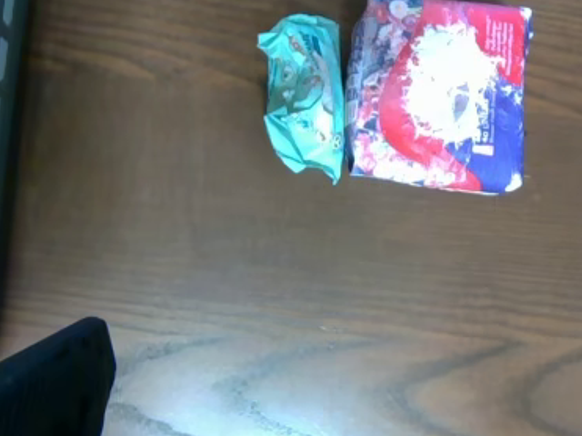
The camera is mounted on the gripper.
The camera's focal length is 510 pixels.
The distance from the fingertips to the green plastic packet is 10.3 inches.
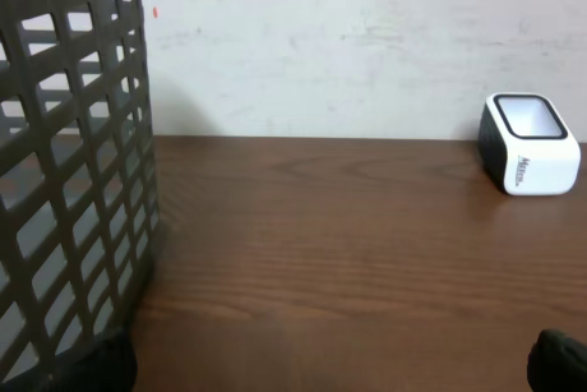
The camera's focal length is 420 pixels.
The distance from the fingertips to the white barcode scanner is 17.4 inches.
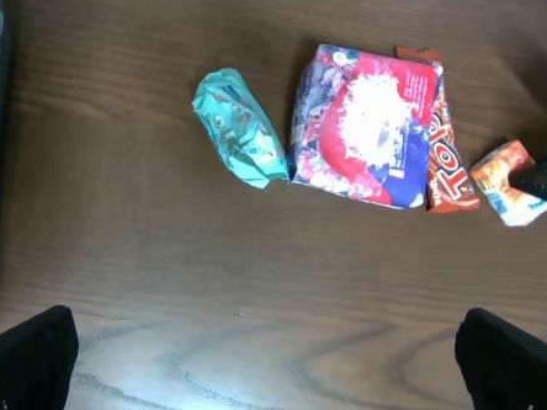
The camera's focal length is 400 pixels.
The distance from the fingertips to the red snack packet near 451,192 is 13.8 inches.
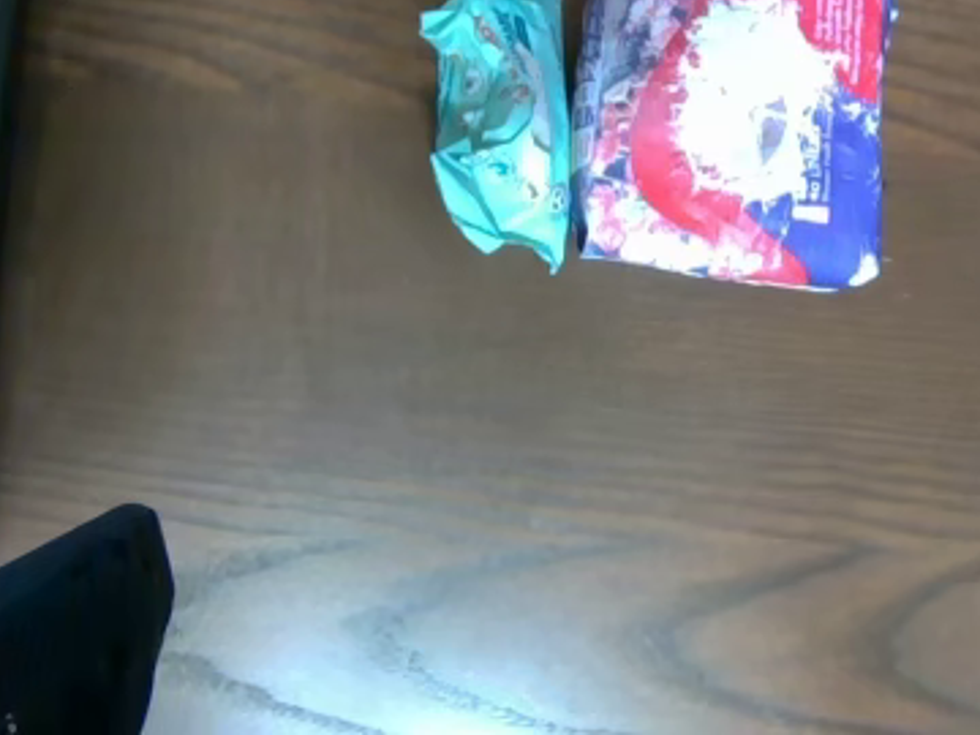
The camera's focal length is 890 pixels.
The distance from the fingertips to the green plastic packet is 10.3 inches.
